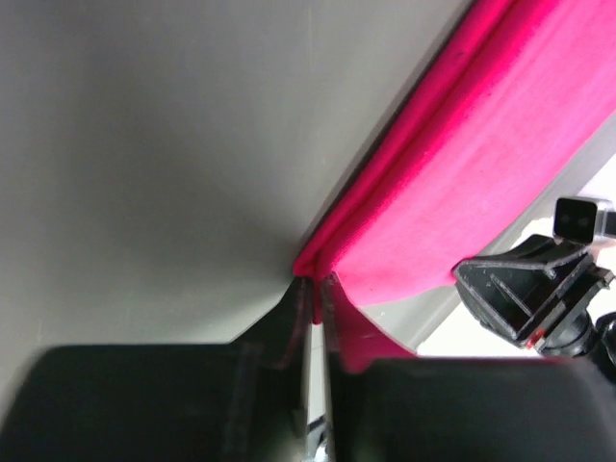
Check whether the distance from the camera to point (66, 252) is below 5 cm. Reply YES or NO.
NO
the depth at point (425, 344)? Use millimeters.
about 584 mm
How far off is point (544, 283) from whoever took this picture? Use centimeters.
about 31.7 cm
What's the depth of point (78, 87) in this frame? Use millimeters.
about 55 mm
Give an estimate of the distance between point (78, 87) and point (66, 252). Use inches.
about 1.3 in
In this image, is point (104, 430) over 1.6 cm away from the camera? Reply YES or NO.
YES
